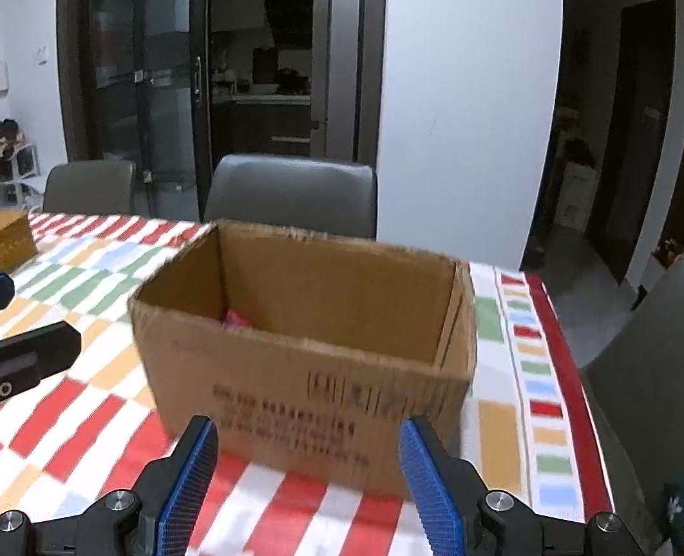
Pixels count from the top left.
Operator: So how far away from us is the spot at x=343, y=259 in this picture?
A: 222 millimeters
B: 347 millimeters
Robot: B
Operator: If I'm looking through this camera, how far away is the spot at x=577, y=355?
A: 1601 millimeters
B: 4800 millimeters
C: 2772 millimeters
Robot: A
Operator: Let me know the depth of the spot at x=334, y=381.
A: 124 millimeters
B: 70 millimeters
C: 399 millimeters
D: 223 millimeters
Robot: D
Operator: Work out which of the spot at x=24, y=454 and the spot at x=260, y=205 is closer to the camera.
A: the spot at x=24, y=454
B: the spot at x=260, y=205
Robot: A
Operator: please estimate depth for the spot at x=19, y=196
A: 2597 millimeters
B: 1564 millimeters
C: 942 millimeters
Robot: B
